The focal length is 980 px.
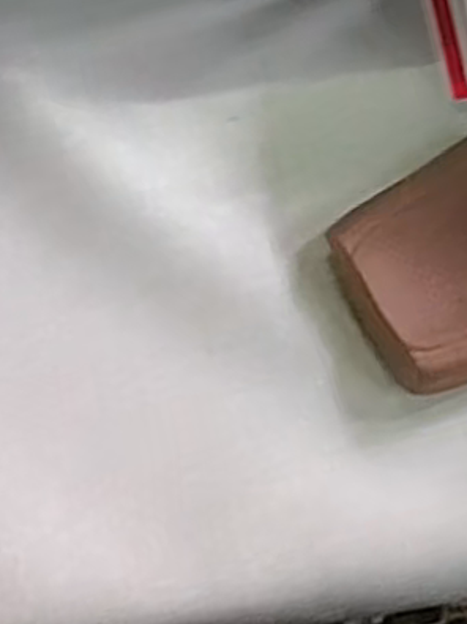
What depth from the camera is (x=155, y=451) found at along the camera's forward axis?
1.271ft

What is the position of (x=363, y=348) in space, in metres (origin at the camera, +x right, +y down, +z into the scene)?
(0.052, 0.014, 0.393)

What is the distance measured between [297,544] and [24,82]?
0.737ft

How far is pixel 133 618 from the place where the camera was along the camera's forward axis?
375 mm

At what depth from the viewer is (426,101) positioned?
0.424m

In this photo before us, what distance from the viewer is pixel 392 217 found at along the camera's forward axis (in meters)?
0.388

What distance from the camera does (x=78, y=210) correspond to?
0.416m

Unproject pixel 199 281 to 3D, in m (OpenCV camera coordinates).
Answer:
(-0.014, -0.013, 0.405)

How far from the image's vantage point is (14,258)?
0.413 m

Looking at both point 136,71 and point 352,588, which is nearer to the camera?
point 352,588

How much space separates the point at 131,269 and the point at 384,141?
0.400 feet

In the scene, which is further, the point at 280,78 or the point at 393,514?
the point at 280,78

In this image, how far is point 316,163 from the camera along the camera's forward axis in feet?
1.376

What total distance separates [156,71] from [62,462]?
0.559ft

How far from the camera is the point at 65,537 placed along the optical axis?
0.381 meters

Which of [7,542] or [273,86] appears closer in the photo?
[7,542]

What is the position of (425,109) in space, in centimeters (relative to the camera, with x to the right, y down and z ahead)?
(8.5, -8.9, 42.4)

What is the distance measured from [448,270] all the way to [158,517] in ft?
0.469

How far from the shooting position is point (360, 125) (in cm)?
42.4

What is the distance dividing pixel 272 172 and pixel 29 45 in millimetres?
125

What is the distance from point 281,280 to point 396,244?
1.97 inches
